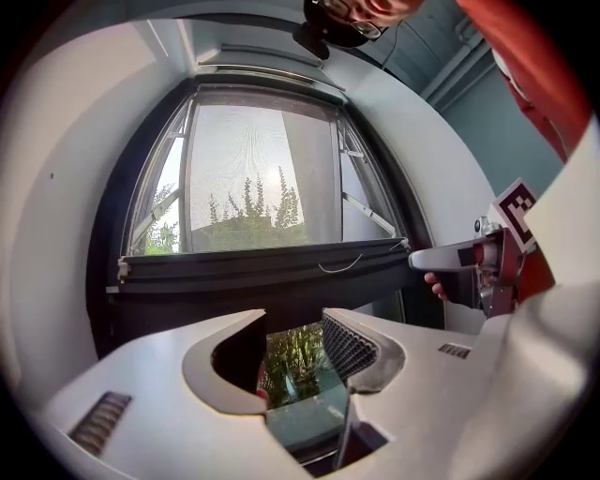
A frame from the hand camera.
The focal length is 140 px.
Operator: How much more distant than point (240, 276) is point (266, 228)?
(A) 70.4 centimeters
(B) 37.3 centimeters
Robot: B
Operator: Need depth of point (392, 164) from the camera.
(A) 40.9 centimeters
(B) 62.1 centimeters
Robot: A
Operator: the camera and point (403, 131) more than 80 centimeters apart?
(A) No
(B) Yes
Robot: A
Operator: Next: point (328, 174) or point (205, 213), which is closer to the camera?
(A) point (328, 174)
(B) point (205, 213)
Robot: B
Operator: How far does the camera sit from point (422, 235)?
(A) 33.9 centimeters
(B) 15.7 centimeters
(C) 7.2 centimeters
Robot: A
